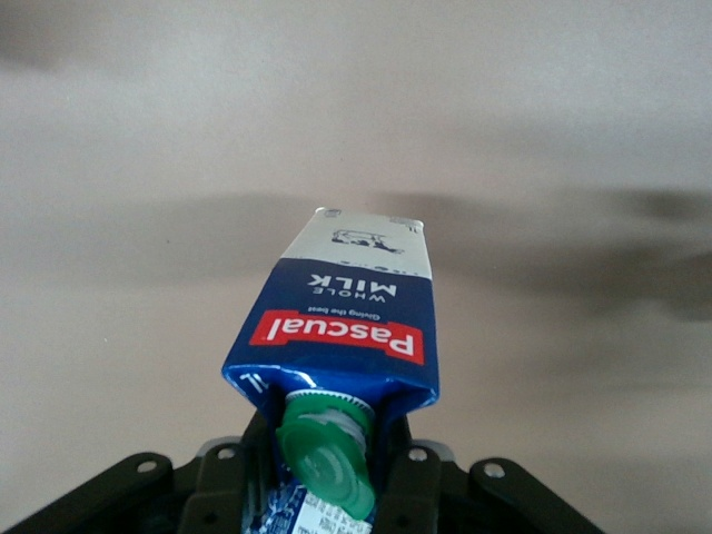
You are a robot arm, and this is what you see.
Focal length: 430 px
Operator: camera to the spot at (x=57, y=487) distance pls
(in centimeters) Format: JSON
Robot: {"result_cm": 60.8}
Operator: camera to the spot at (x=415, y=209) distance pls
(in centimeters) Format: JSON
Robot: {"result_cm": 44.9}
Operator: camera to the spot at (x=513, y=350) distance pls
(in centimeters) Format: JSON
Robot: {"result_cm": 50.8}
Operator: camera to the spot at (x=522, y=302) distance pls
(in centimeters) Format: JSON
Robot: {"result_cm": 48.4}
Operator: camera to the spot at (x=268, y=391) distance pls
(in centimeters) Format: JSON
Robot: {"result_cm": 13.4}
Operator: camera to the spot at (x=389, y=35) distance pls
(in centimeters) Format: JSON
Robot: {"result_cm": 38.9}
